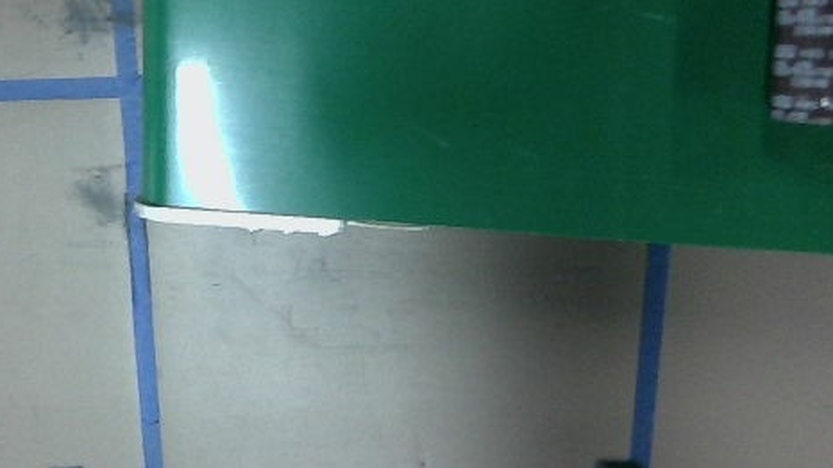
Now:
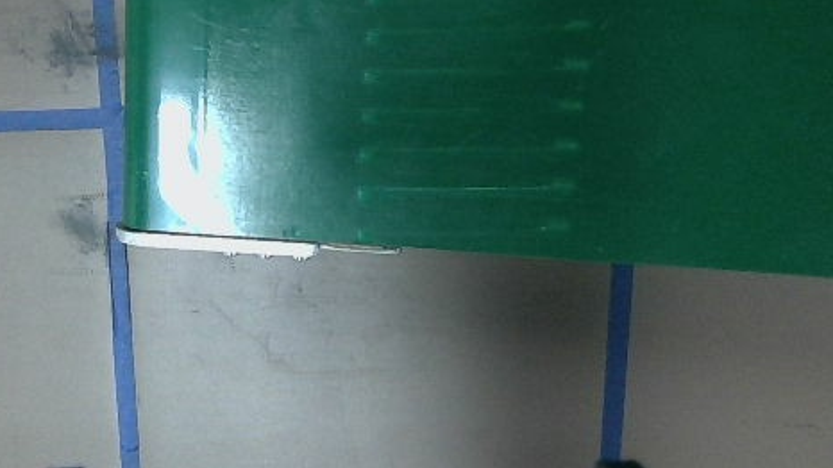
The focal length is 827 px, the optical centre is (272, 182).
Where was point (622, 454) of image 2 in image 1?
[653, 434]
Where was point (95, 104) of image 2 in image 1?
[112, 73]
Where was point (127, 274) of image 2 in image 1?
[146, 246]
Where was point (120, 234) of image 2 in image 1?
[138, 208]
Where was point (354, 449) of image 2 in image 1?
[378, 424]
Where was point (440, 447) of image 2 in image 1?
[466, 424]
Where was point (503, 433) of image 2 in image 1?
[531, 410]
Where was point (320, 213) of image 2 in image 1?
[343, 189]
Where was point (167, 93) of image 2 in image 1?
[185, 61]
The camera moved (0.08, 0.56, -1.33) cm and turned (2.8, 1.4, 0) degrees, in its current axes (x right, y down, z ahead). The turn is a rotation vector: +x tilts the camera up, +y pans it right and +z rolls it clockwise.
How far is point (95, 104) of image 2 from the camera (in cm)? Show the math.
Match in image 1: (112, 73)
Lens distortion: small
Without the rotation = (112, 73) rotated by (-2.8, -1.4, 0) degrees = (92, 113)
Disparity in y = 113 - 104 = 9 px, too small to triangulate
Depth by eye ≈ 39.9 cm
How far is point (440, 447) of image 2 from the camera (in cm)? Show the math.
Match in image 1: (466, 424)
Lens distortion: small
Without the rotation = (466, 424) rotated by (-2.8, -1.4, 0) degrees = (448, 467)
Disparity in y = 467 - 447 = 20 px
Pixels from centre = 467 - 182 = 285 px
Depth = (focal length × move down - pixels from centre × move ahead) / disparity = (827 × 0.56 - 285 × (-1.33)) / 20 = (463.12 - (-379.05)) / 20 = 842.17 / 20 = 42.1 cm
